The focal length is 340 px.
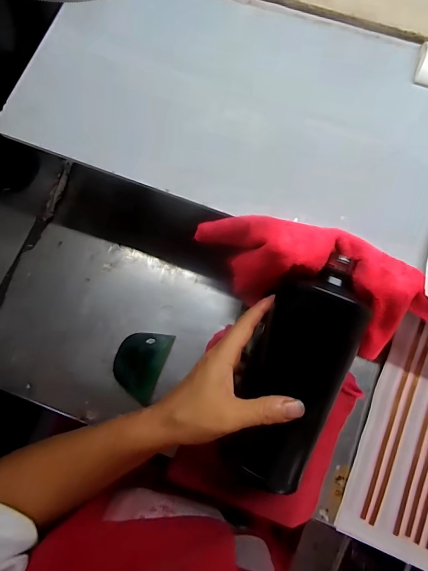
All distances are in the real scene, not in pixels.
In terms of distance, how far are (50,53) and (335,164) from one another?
0.330 metres

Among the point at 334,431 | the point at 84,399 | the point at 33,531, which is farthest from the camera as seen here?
the point at 84,399

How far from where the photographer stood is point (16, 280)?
16.95 inches

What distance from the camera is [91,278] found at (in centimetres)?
43.1

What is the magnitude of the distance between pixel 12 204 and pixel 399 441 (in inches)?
22.04

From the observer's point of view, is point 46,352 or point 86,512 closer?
point 86,512

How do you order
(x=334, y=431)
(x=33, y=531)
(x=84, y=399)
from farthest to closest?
(x=84, y=399), (x=334, y=431), (x=33, y=531)

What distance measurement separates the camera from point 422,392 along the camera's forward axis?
1.284 feet

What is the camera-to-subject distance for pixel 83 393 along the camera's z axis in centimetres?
39.1

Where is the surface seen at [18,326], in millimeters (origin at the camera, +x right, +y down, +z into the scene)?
(-240, 51, 416)

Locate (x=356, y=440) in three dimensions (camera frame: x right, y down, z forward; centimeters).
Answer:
(16.2, 17.5, 38.4)

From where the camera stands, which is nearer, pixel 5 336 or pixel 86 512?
pixel 86 512

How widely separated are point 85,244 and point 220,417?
29.4 centimetres

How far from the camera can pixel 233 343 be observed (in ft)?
0.931

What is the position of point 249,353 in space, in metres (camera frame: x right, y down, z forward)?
(0.033, 0.061, 0.307)

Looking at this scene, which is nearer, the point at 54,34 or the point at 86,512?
the point at 86,512

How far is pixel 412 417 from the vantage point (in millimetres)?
385

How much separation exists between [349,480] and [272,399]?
200 millimetres

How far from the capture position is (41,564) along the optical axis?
0.242 meters

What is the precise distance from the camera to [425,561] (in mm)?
351

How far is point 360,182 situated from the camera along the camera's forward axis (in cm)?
36.6

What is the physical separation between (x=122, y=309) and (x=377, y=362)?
31.2 cm

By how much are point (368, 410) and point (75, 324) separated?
361mm
